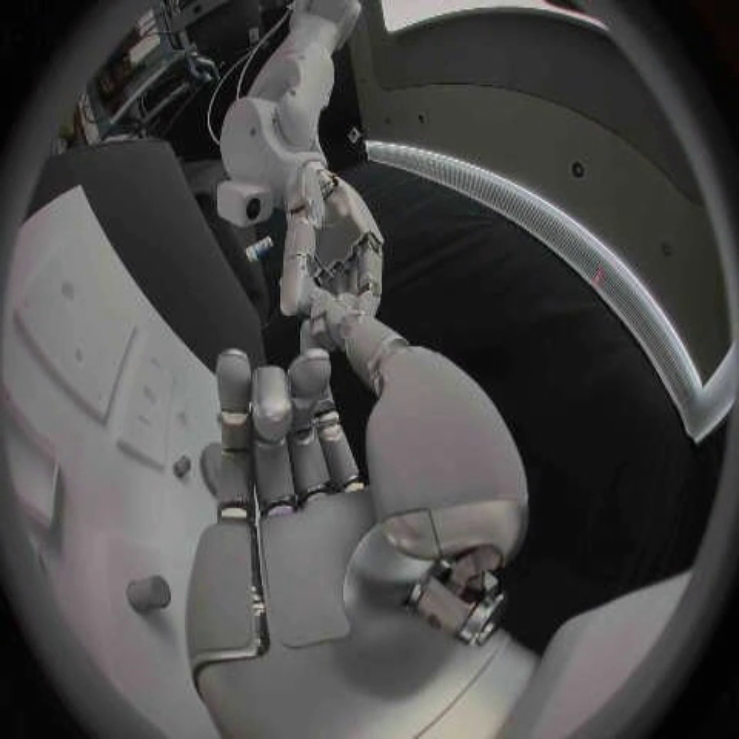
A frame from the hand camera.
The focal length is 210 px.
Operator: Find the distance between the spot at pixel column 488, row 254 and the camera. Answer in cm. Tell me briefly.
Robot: Roughly 104.5 centimetres.
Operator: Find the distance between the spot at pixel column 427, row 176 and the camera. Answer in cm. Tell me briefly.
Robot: Roughly 171.3 centimetres.
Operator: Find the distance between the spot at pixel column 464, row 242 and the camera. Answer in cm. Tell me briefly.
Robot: Roughly 113.3 centimetres.
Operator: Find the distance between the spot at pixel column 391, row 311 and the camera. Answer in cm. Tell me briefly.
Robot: Roughly 97.2 centimetres.
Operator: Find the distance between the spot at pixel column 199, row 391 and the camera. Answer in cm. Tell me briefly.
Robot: Roughly 23.4 centimetres.
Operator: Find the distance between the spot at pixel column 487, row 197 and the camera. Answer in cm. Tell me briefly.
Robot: Roughly 129.0 centimetres.
